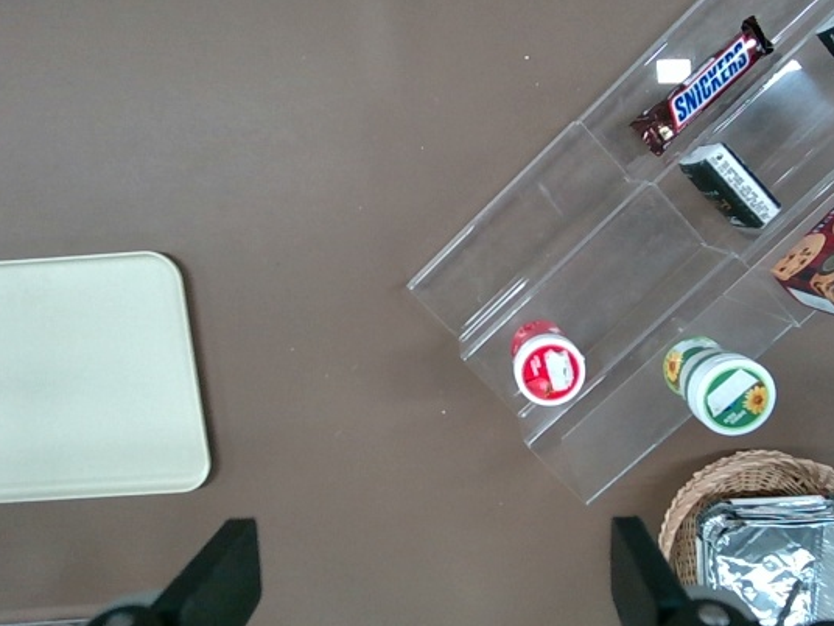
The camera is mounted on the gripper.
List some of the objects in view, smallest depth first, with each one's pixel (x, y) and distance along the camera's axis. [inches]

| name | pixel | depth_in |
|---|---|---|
| white sunflower container | [732, 394] | 15.1 |
| red and white container | [548, 369] | 16.7 |
| chocolate bar | [714, 170] | 18.3 |
| chocolate bar | [657, 126] | 19.9 |

